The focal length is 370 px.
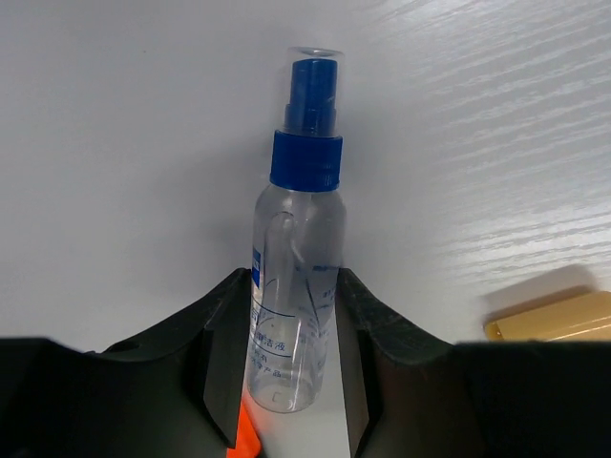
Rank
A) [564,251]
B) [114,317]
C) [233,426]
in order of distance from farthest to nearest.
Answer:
[114,317], [564,251], [233,426]

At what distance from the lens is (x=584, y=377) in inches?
1.27

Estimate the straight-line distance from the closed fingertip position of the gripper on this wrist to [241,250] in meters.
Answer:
0.02

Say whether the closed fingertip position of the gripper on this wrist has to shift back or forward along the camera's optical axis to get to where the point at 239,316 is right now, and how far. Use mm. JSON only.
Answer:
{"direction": "back", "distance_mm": 36}

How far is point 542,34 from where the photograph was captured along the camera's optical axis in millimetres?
107

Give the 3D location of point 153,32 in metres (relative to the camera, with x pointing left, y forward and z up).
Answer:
(0.053, 0.127, 0.069)

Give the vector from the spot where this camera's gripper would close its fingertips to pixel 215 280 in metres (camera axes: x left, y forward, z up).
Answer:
(0.034, 0.011, -0.003)

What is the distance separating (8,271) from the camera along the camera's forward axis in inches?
7.18

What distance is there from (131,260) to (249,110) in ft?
0.29

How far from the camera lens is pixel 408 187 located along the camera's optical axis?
0.13 m

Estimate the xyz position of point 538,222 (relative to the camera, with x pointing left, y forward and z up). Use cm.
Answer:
(-7.9, 12.6, 0.4)

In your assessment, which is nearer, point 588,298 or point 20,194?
point 588,298

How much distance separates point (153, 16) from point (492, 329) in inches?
6.44

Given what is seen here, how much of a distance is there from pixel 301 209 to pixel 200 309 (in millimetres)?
40

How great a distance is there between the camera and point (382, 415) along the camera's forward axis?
0.06m

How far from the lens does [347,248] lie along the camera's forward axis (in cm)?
14.3

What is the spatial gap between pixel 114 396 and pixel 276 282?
7.3 centimetres

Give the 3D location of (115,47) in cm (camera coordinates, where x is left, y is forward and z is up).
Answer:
(6.9, 13.1, 6.6)

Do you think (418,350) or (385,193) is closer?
(418,350)

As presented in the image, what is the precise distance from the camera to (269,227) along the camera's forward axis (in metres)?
0.11

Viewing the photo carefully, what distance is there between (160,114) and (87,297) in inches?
3.93

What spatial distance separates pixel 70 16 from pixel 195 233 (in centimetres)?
8.8

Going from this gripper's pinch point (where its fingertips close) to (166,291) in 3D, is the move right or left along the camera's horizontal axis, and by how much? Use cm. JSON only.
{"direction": "left", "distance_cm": 5.8}

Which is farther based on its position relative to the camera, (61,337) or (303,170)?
(61,337)

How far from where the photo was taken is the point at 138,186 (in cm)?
15.0

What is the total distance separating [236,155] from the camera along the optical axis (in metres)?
0.14

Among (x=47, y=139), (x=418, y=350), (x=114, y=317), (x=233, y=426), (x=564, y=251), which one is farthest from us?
(x=114, y=317)
